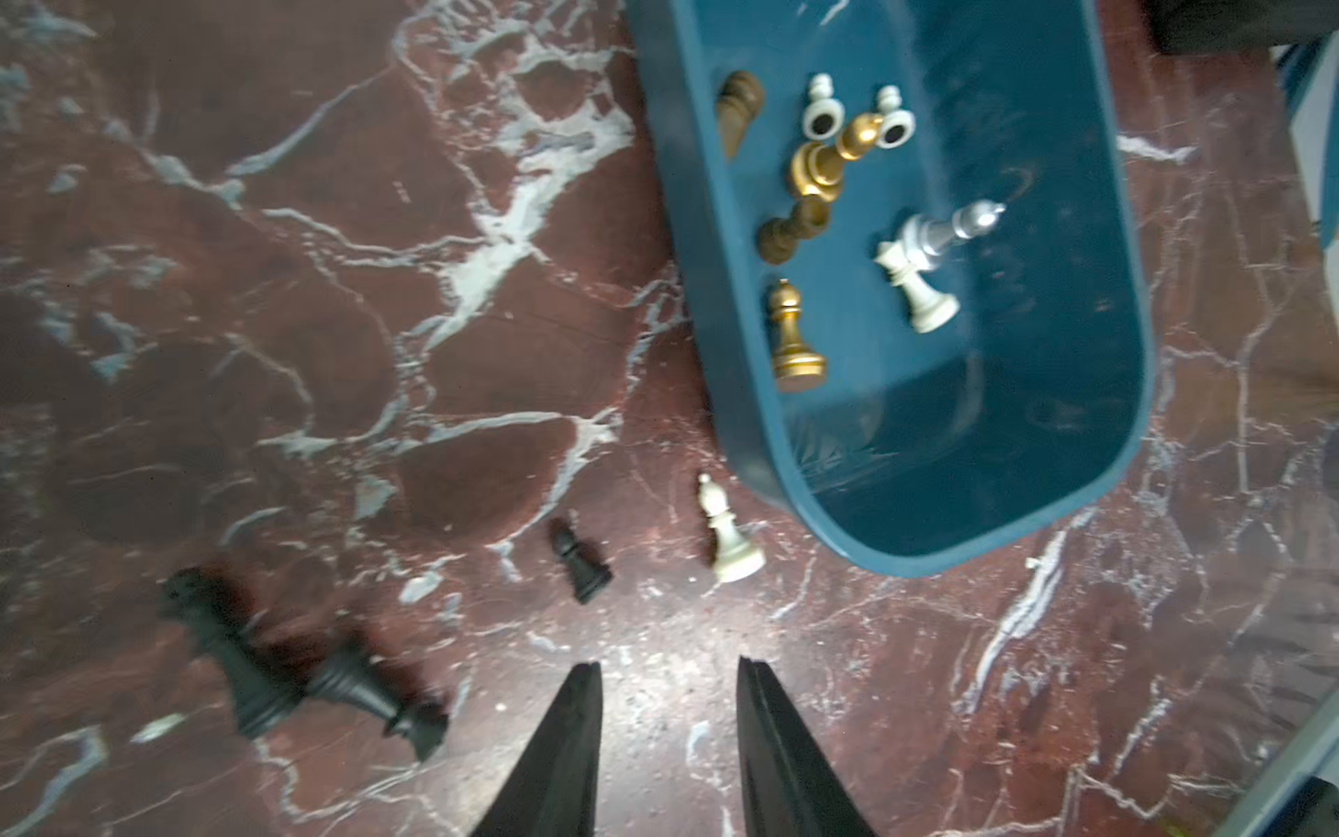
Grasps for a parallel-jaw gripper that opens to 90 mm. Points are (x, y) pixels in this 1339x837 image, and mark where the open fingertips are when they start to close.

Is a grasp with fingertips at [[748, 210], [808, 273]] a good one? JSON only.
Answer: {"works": true}

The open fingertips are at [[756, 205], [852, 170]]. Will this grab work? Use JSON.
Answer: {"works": false, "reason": "slips"}

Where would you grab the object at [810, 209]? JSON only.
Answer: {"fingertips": [[745, 230], [822, 243]]}

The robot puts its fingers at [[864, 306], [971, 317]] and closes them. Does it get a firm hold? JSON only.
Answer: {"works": false, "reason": "blocked"}

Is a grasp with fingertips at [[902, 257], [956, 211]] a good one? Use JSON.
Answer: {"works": true}

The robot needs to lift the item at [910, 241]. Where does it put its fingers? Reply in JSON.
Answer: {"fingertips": [[923, 370], [934, 181]]}

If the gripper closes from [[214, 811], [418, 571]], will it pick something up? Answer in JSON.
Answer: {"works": true}

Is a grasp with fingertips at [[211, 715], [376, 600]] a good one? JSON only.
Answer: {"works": true}

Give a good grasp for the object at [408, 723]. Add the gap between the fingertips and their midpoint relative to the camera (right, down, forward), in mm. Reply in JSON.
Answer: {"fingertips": [[257, 764], [358, 592]], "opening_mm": 50, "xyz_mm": [-108, 73, 141]}

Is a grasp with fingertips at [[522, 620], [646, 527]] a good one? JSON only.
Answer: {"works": true}

